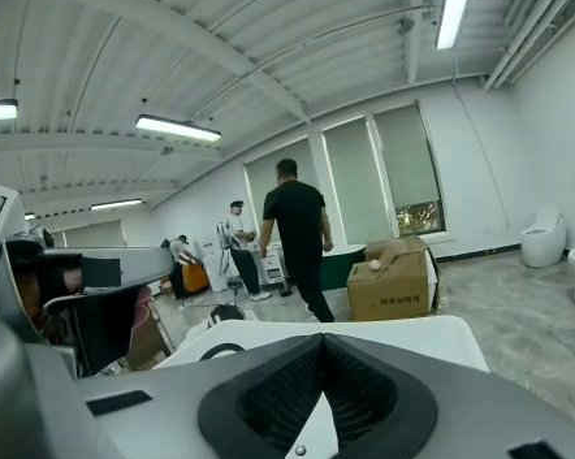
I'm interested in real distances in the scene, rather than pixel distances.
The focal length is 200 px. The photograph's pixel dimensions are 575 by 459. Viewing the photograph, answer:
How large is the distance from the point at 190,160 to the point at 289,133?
2.172 metres

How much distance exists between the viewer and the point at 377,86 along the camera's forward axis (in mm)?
2318

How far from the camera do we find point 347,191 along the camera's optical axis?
305.7 centimetres

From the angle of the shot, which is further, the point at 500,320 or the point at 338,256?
the point at 338,256

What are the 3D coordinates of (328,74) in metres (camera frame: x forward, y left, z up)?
(2.159, -0.448, 2.026)

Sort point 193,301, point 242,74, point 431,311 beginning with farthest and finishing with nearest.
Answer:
point 193,301 → point 242,74 → point 431,311

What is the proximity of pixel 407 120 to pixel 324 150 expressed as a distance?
142.9cm

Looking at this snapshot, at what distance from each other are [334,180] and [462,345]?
2983 millimetres

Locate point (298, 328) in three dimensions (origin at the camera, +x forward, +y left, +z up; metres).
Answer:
(0.966, -0.045, -0.522)

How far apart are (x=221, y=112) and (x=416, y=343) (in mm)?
3255

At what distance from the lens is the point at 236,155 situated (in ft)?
13.485

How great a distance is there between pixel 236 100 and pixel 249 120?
1.903 ft

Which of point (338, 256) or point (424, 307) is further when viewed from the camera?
point (338, 256)

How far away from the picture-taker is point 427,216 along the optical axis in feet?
8.300

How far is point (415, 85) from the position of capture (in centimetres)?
208.5

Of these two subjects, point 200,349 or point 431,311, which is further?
point 431,311

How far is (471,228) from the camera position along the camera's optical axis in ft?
6.783

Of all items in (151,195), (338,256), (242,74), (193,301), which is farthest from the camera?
(151,195)

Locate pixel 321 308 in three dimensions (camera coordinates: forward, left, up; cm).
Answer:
(160.5, -28.5, -69.2)

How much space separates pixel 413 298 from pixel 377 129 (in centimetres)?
260.7

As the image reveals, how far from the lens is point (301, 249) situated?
5.220 feet

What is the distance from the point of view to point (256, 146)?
150.77 inches

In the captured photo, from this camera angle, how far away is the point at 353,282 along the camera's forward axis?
1647 mm
